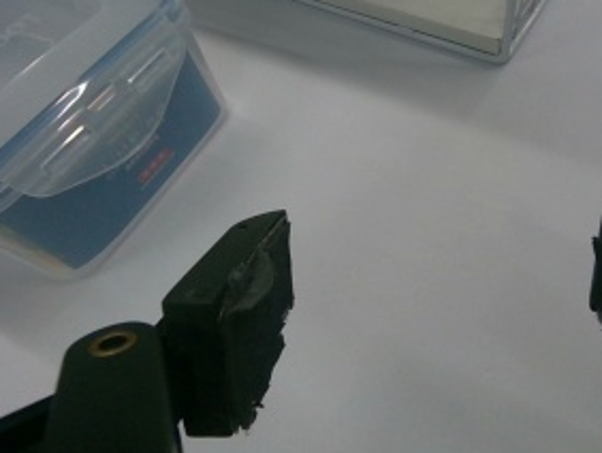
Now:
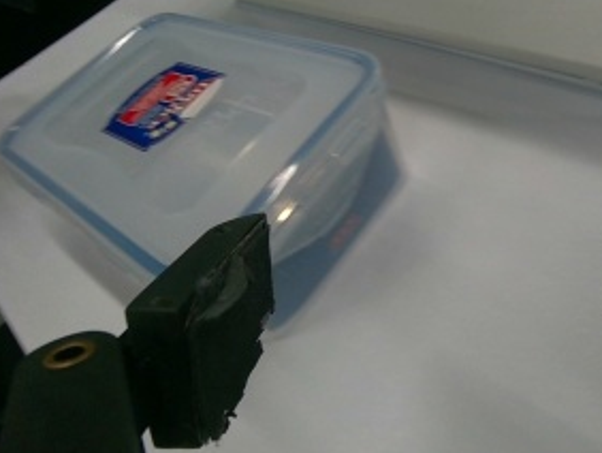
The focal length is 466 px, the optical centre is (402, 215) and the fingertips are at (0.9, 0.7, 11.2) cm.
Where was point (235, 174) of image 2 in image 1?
[10, 96]
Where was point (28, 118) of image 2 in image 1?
out of view
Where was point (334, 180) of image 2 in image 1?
[130, 107]
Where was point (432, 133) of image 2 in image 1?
[255, 72]
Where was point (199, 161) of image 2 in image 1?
out of view
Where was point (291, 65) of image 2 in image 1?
out of view
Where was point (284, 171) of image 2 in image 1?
[68, 94]
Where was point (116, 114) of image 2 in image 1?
out of view
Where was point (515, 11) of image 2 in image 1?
out of view
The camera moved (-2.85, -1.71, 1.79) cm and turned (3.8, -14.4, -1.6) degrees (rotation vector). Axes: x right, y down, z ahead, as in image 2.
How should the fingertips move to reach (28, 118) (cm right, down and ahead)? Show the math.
In image 1: out of view, so can't triangulate
Estimated depth ≈ 24.6 cm
Right of the camera ≈ -20.0 cm
Down from the camera ≈ -5.2 cm
Offset = (right, down, depth) − fingertips = (-20.0, -5.2, 24.6) − (0.9, 0.7, 11.2) = (-20.9, -5.9, 13.4) cm
Between the fingers? no
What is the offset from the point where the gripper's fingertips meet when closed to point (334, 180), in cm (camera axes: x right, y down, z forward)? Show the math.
In image 1: (130, 107)
Lens distortion: small
Without the rotation = (130, 107) rotated by (-3.8, 14.4, 1.6) degrees = (274, 143)
Disparity in x = 274 − 334 = -60 px
Pixels from centre = 274 − 402 = -128 px
Depth = (focal length × move right − pixels from centre × move ahead) / disparity = (466 × (-2.85) − (-128) × 1.79) / (-60) = (-1328.1 − (-229.12)) / (-60) = -1098.98 / (-60) = 18.3 cm
Right of the camera = (x − centre x) × depth / focal length = (334 − 402) × 18.3 / 466 = -2.7 cm
Down from the camera = (y − centre y) × depth / focal length = (180 − 215) × 18.3 / 466 = -1.4 cm
Offset = (right, down, depth) − fingertips = (-2.7, -1.4, 18.3) − (0.9, 0.7, 11.2) = (-3.6, -2.1, 7.1) cm
Between the fingers? no
